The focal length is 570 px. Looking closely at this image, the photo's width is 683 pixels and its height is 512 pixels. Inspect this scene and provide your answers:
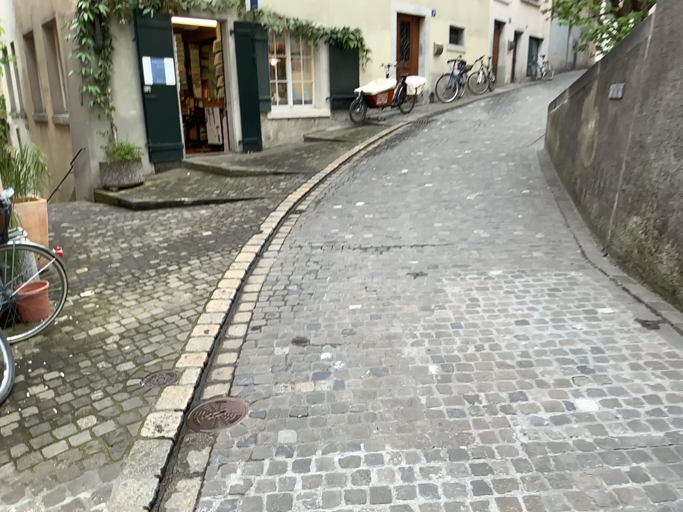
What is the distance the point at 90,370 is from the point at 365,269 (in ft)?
7.49

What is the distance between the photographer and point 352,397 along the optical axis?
9.48 feet

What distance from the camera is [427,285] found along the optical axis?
4.31 m

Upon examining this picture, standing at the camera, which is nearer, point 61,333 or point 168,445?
point 168,445

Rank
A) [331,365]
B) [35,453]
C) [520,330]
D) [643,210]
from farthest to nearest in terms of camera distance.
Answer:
[643,210] > [520,330] > [331,365] > [35,453]

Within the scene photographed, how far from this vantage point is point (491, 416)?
2.66 metres

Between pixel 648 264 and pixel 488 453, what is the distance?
7.40ft

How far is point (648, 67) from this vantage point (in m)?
4.05

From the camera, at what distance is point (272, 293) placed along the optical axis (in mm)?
4324

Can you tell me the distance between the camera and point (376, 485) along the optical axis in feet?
7.38

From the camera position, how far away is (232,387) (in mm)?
3066

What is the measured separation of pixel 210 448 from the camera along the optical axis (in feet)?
8.38

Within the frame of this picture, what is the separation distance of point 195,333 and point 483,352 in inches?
69.9

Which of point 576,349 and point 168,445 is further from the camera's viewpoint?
point 576,349

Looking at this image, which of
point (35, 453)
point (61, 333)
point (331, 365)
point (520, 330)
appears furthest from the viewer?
point (61, 333)

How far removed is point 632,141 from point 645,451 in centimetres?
263

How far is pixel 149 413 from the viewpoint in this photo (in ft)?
9.07

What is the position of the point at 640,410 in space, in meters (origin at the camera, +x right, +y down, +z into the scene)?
(1.42, 0.72, 2.64)

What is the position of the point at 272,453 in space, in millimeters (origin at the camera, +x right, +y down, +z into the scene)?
(-279, 864, 2488)

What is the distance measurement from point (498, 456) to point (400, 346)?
109 cm

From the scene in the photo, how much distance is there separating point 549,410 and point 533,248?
2551mm

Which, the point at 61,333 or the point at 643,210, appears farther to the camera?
the point at 643,210

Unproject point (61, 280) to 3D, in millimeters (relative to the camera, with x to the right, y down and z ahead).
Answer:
(-2274, 197, 4707)
